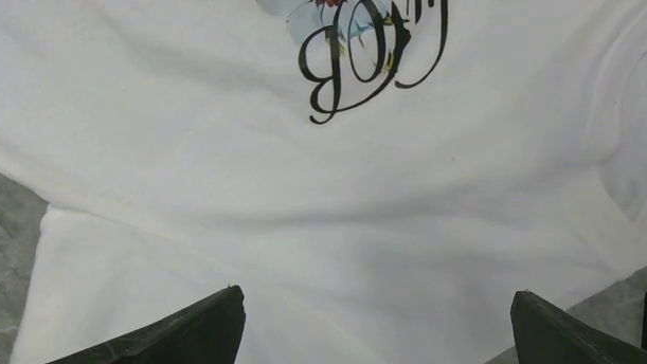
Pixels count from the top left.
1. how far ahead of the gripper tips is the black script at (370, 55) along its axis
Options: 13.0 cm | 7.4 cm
13.0 cm
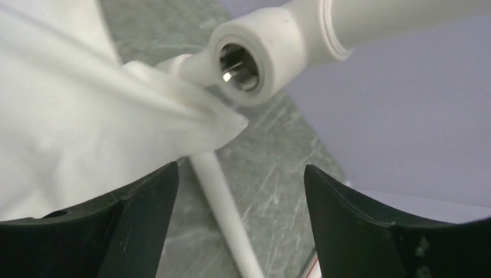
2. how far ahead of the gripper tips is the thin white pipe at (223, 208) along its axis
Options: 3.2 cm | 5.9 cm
3.2 cm
